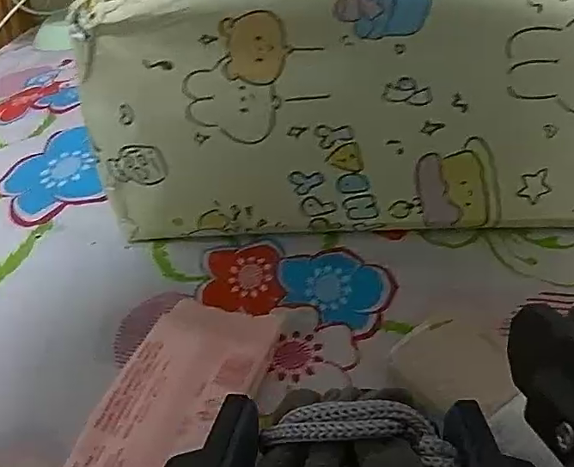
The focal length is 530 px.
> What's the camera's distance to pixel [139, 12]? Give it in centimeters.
14.5 cm from the camera.
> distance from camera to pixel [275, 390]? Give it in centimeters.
Maybe 15.0 cm.
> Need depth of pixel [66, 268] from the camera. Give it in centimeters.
Its depth is about 20.2 cm.
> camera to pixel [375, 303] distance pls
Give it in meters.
That's 0.176 m.
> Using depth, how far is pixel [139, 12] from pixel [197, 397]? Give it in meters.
Around 0.112 m.
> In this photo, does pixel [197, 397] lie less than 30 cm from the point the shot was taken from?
Yes.
